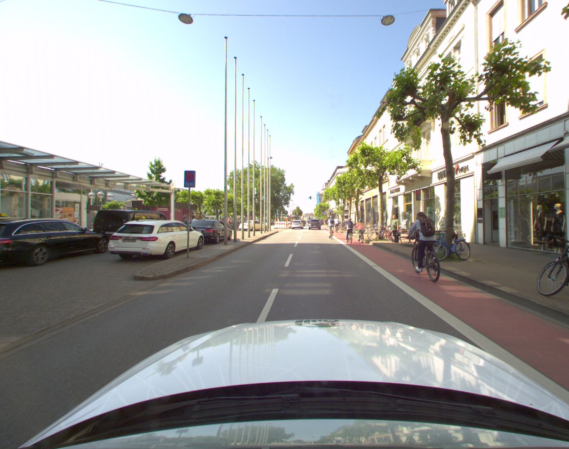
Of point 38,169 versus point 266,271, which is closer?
point 266,271

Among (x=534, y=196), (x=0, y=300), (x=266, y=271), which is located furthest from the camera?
(x=534, y=196)

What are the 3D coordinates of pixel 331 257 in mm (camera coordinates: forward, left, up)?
(10463, -1883, -1294)

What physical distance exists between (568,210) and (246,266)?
11858mm

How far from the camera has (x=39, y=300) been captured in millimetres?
5780

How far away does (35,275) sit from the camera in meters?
8.14

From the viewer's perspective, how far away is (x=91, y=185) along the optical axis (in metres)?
19.1

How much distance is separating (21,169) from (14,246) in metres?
8.78

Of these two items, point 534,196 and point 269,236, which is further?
point 269,236

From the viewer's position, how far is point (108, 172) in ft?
57.5

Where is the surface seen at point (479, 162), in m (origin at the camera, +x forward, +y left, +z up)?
(13.79, -10.87, 3.41)

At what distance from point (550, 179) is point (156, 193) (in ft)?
94.0

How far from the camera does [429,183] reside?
1990 cm

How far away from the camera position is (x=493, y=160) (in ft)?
41.8

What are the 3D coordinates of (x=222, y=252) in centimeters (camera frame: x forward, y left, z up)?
(1219, 260, -123)

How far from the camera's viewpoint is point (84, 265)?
31.7 feet

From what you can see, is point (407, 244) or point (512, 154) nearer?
point (512, 154)

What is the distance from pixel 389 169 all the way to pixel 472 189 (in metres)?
4.86

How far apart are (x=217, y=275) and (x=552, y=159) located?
1594cm

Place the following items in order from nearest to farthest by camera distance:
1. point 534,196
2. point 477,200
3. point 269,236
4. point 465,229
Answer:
point 534,196 < point 477,200 < point 465,229 < point 269,236

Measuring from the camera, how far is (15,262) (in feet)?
29.0

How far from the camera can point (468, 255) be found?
32.6 ft

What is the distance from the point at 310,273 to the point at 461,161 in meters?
14.0
